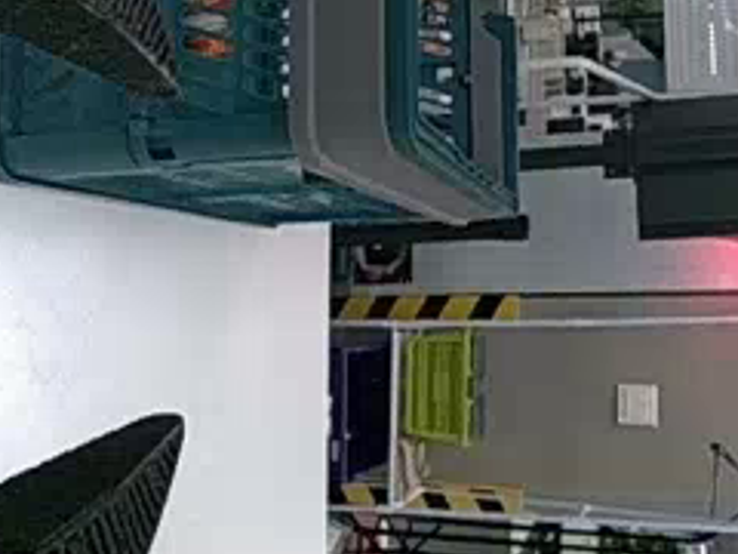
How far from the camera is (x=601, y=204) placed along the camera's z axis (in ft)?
7.093

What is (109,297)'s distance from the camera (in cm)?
46.0

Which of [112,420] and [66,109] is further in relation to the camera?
[112,420]

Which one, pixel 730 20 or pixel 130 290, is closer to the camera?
pixel 130 290

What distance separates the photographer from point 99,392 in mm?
452

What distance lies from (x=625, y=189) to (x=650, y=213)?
2.296 feet

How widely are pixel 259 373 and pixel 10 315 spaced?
0.896ft

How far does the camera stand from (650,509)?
2032 mm

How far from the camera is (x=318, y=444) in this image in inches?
29.67

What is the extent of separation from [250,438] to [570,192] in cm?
181.9

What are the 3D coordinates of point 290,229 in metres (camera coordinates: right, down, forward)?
(-0.078, -0.049, 0.695)

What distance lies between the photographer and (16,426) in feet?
1.292

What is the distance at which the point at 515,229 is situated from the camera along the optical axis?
1.791 meters

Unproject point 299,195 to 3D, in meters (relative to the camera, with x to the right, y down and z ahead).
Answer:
(-0.046, -0.056, 0.460)

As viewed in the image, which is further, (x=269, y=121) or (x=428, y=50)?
(x=428, y=50)

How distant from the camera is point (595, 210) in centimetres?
216.9

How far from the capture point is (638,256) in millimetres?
2110

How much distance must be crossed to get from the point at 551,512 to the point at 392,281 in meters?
0.941

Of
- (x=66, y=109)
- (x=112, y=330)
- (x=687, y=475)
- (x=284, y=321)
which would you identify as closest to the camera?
(x=66, y=109)

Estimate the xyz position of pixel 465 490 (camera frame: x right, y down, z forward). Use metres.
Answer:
(0.324, 0.704, 2.206)

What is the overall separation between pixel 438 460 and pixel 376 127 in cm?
214.8

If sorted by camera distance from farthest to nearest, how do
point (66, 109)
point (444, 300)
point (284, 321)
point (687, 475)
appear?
point (444, 300) → point (687, 475) → point (284, 321) → point (66, 109)

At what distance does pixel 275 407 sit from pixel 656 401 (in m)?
1.734
